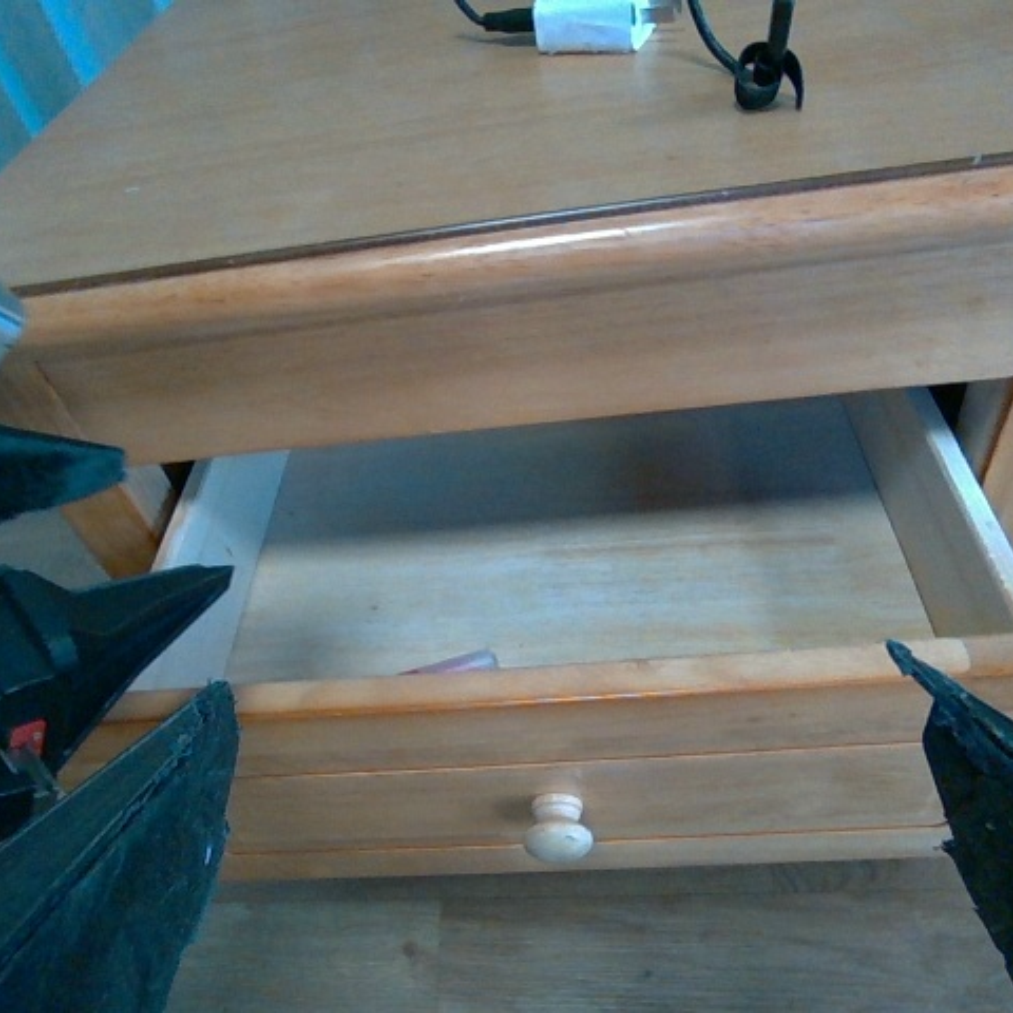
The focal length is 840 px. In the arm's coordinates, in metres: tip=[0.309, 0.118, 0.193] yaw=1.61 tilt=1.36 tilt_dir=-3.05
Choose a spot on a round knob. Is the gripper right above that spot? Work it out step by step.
Round knob: at (558, 838)
Where the gripper would land: (599, 869)
Gap right in the image: about -0.024 m
Gap up in the image: about 0.082 m
Image right, in the arm's axes = (cos(yaw), sin(yaw)) = (cos(1.61), sin(1.61)) = (-0.039, 0.999)
Image up, in the arm's axes = (-sin(yaw), cos(yaw)) = (-0.999, -0.039)
Move = gap right * image right + gap up * image up = -0.024 * (-0.039, 0.999) + 0.082 * (-0.999, -0.039) = (-0.081, -0.027) m
Goal = tip + move = (0.309, 0.118) + (-0.081, -0.027) = (0.228, 0.091) m
Length of the move = sqrt((-0.081)^2 + (-0.027)^2) = 0.085 m
Lined up (within 0.02 m)? 0.085 >= 0.02, so no
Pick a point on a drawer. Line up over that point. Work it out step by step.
Drawer: at (689, 581)
Where the gripper would land: (599, 869)
Gap right in the image: about 0.043 m
Gap up in the image: about 0.229 m
Image right, in the arm's axes = (cos(yaw), sin(yaw)) = (cos(1.61), sin(1.61)) = (-0.039, 0.999)
Image up, in the arm's axes = (-sin(yaw), cos(yaw)) = (-0.999, -0.039)
Move = gap right * image right + gap up * image up = 0.043 * (-0.039, 0.999) + 0.229 * (-0.999, -0.039) = (-0.230, 0.034) m
Goal = tip + move = (0.309, 0.118) + (-0.230, 0.034) = (0.079, 0.152) m
Length of the move = sqrt((-0.230)^2 + 0.034^2) = 0.232 m
Lined up to begin with (within 0.02 m)? 0.232 >= 0.02, so no
